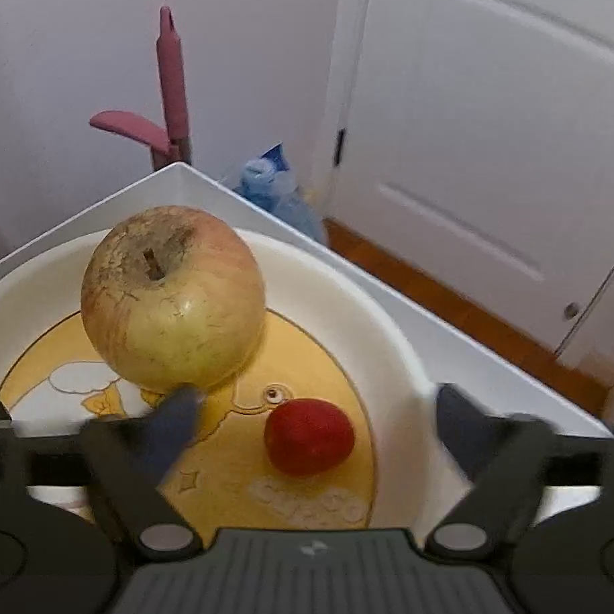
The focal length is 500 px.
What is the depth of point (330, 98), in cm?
121.9
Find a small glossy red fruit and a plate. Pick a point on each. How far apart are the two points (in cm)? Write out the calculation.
Small glossy red fruit: pixel (306, 431), depth ≈ 17.2 cm
Plate: pixel (19, 347), depth ≈ 19.4 cm
Gap in the image plane ≈ 13.0 cm
Depth gap = 19.4 − 17.2 = 2.2 cm
Total distance = √(gap in the image plane² + depth gap²) = √(13.0² + 2.2²) = 13.2 cm
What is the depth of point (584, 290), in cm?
106.2
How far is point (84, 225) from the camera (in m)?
0.222
